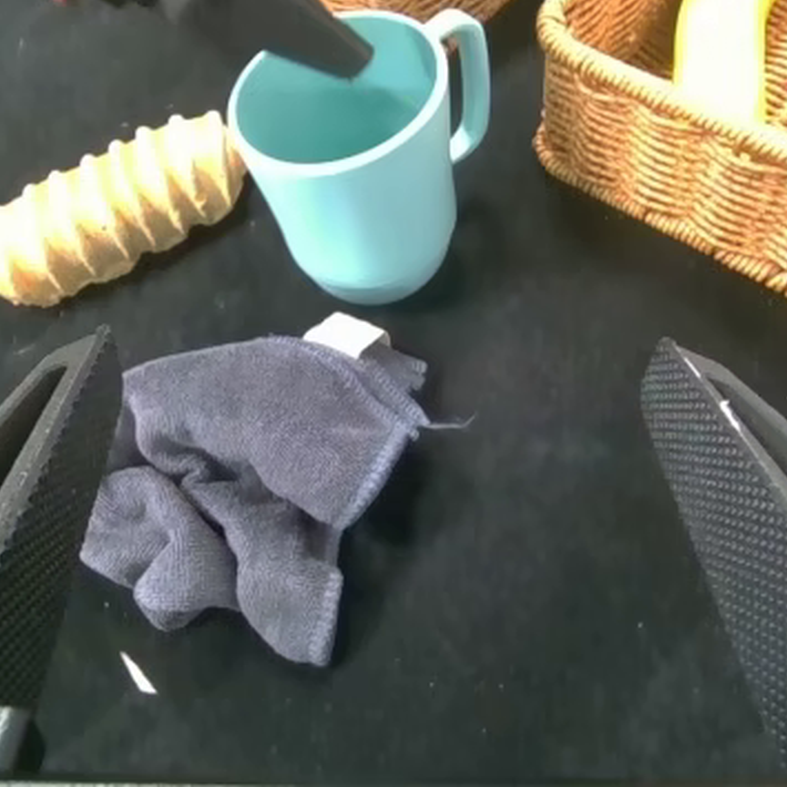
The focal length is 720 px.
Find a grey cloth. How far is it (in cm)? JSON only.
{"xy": [267, 428], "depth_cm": 24.3}
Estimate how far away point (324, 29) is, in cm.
22.6
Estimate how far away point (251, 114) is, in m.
0.267
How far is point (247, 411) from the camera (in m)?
0.245
